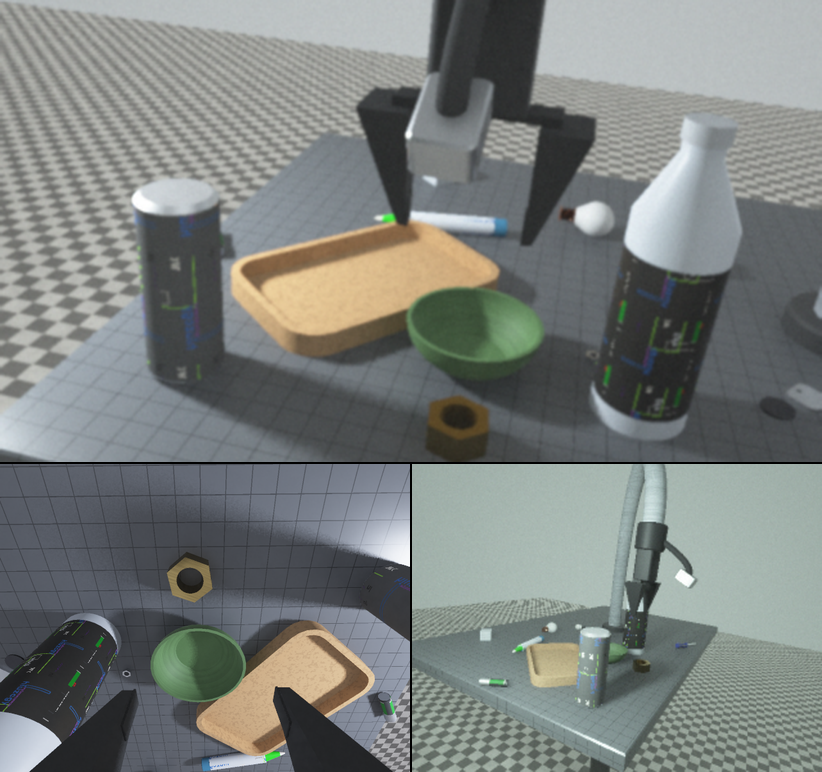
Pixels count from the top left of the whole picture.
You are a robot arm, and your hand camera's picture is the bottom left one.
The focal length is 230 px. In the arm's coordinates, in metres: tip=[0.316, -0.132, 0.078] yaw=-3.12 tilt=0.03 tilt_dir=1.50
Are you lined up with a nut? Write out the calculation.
Nut: at (186, 589)
Going straight down, the gripper lands at: (204, 588)
Offset right in the picture ≈ -0.017 m
Offset up in the picture ≈ 0.003 m
Picture right, in the arm's axes = (cos(yaw), sin(yaw)) = (cos(-3.12), sin(-3.12)) = (-1.000, -0.022)
Picture up, in the arm's axes = (-sin(yaw), cos(yaw)) = (0.022, -1.000)
Move = offset right · picture right + offset up · picture up = -0.017 · (-1.000, -0.022) + 0.003 · (0.022, -1.000) = (0.017, -0.003) m
Target = tip + move = (0.316, -0.132) + (0.017, -0.003) = (0.333, -0.135) m
Distance to move = √(0.017² + (-0.003)²) = 0.017 m
Lined up (within 0.02 m)? 0.017 < 0.02, so yes
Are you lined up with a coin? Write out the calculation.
Coin: at (13, 661)
Going straight down, the gripper lands at: (204, 588)
Offset right in the picture ≈ -0.233 m
Offset up in the picture ≈ -0.089 m
Picture right, in the arm's axes = (cos(yaw), sin(yaw)) = (cos(-3.12), sin(-3.12)) = (-1.000, -0.022)
Picture up, in the arm's axes = (-sin(yaw), cos(yaw)) = (0.022, -1.000)
Move = offset right · picture right + offset up · picture up = -0.233 · (-1.000, -0.022) + (-0.089) · (0.022, -1.000) = (0.231, 0.094) m
Target = tip + move = (0.316, -0.132) + (0.231, 0.094) = (0.547, -0.038) m
Distance to move = √(0.231² + 0.094²) = 0.249 m
Lined up (within 0.02 m)? 0.249 ≥ 0.02, so no
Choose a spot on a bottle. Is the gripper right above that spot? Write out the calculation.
Bottle: at (54, 690)
Going straight down, the gripper lands at: (204, 588)
Offset right in the picture ≈ -0.109 m
Offset up in the picture ≈ -0.035 m
Picture right, in the arm's axes = (cos(yaw), sin(yaw)) = (cos(-3.12), sin(-3.12)) = (-1.000, -0.022)
Picture up, in the arm's axes = (-sin(yaw), cos(yaw)) = (0.022, -1.000)
Move = offset right · picture right + offset up · picture up = -0.109 · (-1.000, -0.022) + (-0.035) · (0.022, -1.000) = (0.108, 0.037) m
Target = tip + move = (0.316, -0.132) + (0.108, 0.037) = (0.424, -0.095) m
Distance to move = √(0.108² + 0.037²) = 0.114 m
Lined up (within 0.02 m)? 0.114 ≥ 0.02, so no
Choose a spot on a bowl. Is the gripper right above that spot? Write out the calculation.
Bowl: at (198, 664)
Going straight down, the gripper lands at: (204, 588)
Offset right in the picture ≈ -0.009 m
Offset up in the picture ≈ -0.097 m
Picture right, in the arm's axes = (cos(yaw), sin(yaw)) = (cos(-3.12), sin(-3.12)) = (-1.000, -0.022)
Picture up, in the arm's axes = (-sin(yaw), cos(yaw)) = (0.022, -1.000)
Move = offset right · picture right + offset up · picture up = -0.009 · (-1.000, -0.022) + (-0.097) · (0.022, -1.000) = (0.007, 0.097) m
Target = tip + move = (0.316, -0.132) + (0.007, 0.097) = (0.323, -0.035) m
Distance to move = √(0.007² + 0.097²) = 0.097 m
Lined up (within 0.02 m)? 0.097 ≥ 0.02, so no
